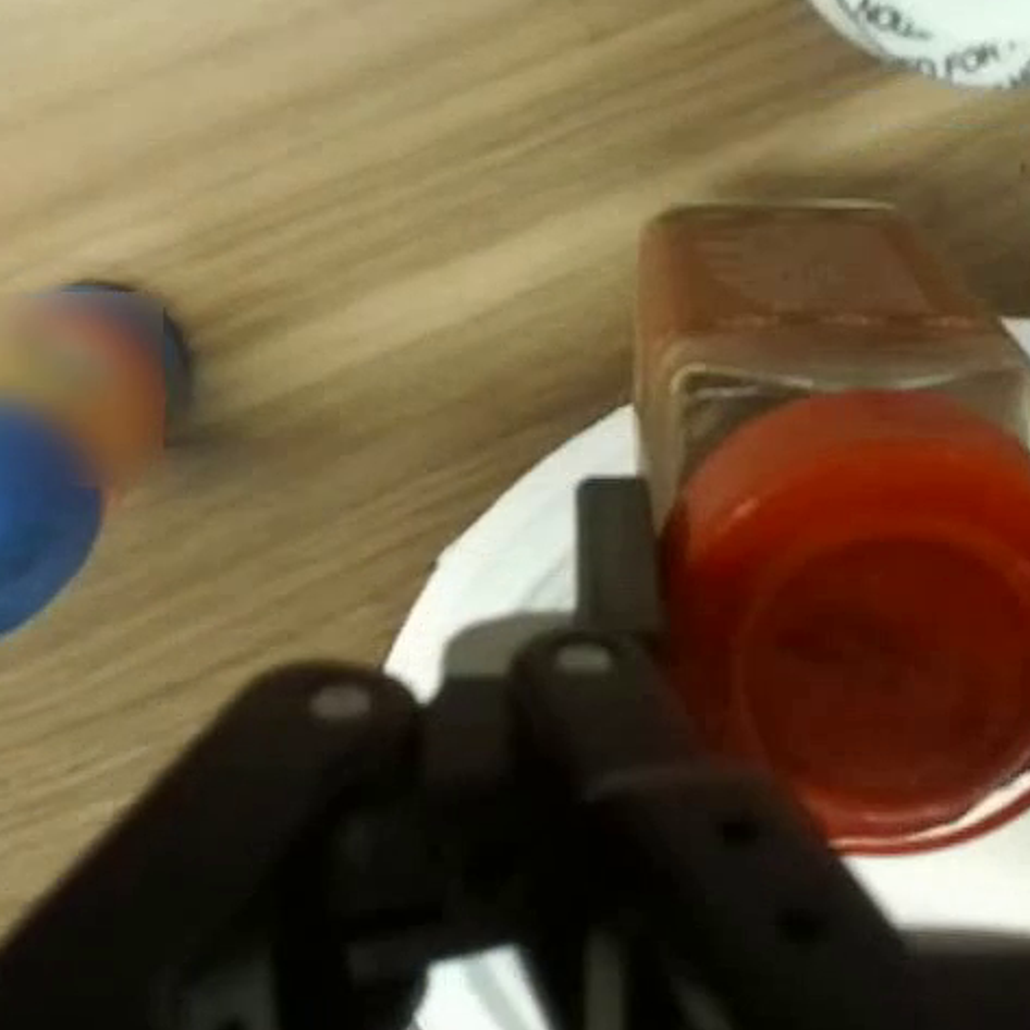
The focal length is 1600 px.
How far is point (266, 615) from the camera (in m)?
0.310
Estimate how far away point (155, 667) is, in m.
0.316
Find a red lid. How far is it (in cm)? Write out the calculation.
Location: (880, 549)
Edge pixels: (743, 425), (1028, 805)
Span in the image = sqrt((1028 - 743)**2 + (805 - 425)**2) = 475 px
Actual span ~ 4.5 cm
Distance from the camera = focal length * actual span / span in the image = 1600 * 4.5 / 475 = 15.2 cm
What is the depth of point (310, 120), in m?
0.269
